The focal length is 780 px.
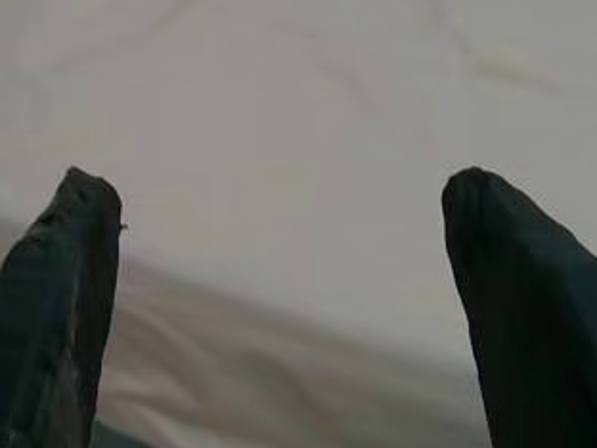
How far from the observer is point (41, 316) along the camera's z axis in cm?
7.2

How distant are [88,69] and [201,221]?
18.1 cm

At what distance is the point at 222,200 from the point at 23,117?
173mm

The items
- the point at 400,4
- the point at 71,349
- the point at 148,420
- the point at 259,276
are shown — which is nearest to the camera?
the point at 71,349

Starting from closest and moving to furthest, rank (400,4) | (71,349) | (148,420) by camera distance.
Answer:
(71,349)
(148,420)
(400,4)

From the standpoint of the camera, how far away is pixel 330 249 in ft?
1.841

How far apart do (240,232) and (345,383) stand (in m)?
0.122

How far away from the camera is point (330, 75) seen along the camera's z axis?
66.8 cm

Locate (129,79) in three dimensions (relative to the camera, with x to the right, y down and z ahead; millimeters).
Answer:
(-140, -119, 633)

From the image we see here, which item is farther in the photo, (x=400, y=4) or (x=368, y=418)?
(x=400, y=4)

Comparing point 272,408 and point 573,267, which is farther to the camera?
point 272,408

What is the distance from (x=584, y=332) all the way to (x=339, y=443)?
53.7 cm

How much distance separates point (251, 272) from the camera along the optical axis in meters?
0.540

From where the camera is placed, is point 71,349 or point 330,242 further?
point 330,242

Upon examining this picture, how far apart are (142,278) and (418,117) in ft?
0.869

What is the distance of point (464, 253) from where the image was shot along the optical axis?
10.5 centimetres

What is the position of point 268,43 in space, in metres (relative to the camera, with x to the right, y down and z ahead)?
(-0.026, -0.160, 0.685)

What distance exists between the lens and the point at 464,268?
0.346 feet

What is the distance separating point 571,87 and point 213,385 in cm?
40.0

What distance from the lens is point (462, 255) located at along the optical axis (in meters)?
0.106

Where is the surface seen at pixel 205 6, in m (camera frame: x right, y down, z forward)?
(-0.085, -0.200, 0.706)

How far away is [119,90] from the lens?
0.621 metres

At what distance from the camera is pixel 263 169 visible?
59.3cm
